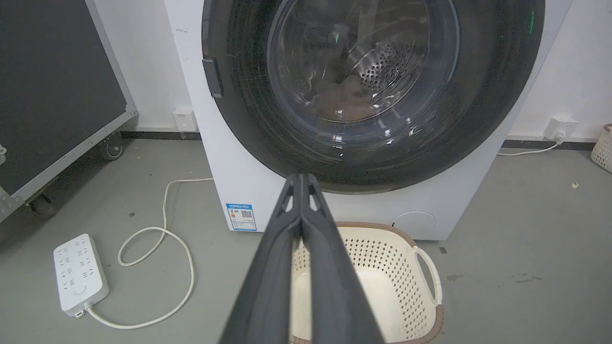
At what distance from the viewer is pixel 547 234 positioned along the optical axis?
0.668 meters

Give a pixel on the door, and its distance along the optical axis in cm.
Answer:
(367,71), 41.6 cm

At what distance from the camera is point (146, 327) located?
50.0 centimetres

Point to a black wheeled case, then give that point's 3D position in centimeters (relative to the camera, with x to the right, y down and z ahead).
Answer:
(47, 95), at (-80.6, -22.4, 68.3)

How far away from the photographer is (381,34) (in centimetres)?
37.6

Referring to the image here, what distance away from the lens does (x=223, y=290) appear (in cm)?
56.1

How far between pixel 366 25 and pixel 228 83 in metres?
0.244

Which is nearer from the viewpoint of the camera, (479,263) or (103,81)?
(479,263)

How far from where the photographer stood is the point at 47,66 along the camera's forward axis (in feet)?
2.212

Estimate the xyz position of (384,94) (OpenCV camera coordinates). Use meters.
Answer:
(0.148, -0.134, 0.435)

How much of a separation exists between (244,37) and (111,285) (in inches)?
26.81

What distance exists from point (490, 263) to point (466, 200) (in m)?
0.227

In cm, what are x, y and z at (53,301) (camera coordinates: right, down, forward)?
(-63.1, 33.7, 54.0)

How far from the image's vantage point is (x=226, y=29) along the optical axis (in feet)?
1.122

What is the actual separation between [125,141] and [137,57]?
1.517 ft

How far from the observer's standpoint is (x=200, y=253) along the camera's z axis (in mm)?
644

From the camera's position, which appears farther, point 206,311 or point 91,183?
point 91,183

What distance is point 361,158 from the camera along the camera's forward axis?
44.7 cm

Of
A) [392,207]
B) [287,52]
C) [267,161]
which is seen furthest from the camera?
[392,207]
